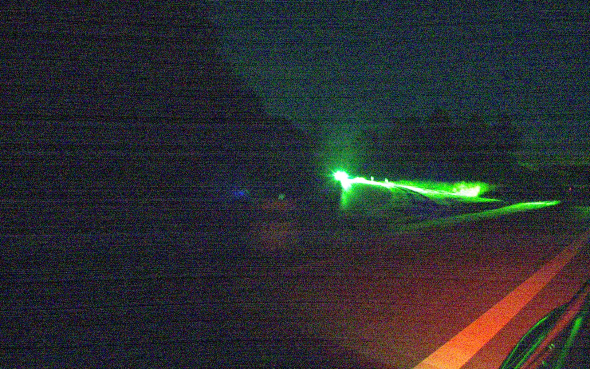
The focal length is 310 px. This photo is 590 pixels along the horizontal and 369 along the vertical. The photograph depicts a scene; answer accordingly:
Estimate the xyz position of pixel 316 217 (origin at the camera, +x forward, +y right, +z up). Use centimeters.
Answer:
(1339, 112, -153)

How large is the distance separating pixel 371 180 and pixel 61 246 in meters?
56.5

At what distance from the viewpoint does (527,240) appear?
7.97 metres

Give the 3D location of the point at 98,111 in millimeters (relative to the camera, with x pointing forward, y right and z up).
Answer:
(13214, -8333, 2912)

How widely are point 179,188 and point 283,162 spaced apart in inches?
489

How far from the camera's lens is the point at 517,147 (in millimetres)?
67632

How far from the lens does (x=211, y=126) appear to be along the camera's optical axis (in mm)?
18805

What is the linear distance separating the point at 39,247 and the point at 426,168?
72025mm

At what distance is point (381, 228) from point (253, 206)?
975 centimetres

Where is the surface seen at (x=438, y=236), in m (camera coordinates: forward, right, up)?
(8.68, 4.21, -1.53)

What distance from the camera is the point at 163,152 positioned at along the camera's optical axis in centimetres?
1607

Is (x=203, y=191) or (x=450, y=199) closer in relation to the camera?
(x=203, y=191)

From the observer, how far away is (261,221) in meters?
12.4

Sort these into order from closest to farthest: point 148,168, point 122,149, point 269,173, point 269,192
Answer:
point 122,149
point 148,168
point 269,192
point 269,173

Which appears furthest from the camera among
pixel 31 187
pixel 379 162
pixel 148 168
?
pixel 379 162

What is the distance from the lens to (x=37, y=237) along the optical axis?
8.92 meters

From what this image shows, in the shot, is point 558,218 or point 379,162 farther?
point 379,162

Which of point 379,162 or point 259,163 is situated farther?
point 379,162

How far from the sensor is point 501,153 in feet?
218

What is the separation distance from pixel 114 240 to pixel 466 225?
11.1 m

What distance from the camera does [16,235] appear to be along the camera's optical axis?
8818 millimetres

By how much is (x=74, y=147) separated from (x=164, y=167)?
4.32 m

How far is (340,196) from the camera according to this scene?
1103 inches
